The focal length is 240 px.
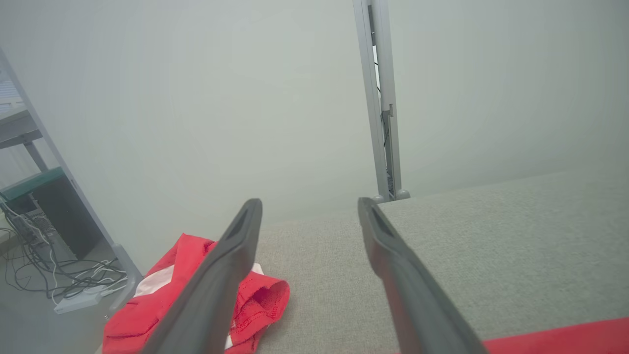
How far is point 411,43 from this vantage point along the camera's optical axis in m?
0.593

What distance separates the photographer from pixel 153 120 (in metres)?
0.688

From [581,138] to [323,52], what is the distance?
2.530 feet

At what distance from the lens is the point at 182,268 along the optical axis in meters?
0.285

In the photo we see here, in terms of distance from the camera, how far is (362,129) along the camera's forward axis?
2.213ft

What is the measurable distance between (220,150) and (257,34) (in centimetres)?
32.9

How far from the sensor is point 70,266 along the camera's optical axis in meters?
1.264

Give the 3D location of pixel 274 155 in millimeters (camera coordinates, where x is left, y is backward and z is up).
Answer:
(119, -713, 96)

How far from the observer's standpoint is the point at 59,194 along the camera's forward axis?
135.1 centimetres

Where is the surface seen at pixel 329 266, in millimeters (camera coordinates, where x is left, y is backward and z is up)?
(-20, -322, -105)

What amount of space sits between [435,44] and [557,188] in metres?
0.431

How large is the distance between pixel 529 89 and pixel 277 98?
670mm

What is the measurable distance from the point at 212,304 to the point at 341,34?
26.26 inches

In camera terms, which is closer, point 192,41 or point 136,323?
point 136,323

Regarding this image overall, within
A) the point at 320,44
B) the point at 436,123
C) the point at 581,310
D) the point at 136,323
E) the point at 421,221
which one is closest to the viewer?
the point at 581,310

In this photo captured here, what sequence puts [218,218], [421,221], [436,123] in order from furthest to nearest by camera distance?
[218,218]
[436,123]
[421,221]

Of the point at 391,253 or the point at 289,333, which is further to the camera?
the point at 289,333

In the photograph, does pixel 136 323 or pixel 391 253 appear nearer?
pixel 391 253

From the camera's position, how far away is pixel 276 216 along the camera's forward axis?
0.794 m

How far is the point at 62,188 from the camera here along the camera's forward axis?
1365 millimetres

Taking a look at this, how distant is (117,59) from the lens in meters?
0.626

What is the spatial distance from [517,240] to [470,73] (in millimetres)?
514

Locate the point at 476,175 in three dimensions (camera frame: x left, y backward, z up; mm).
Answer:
(-487, -719, 36)
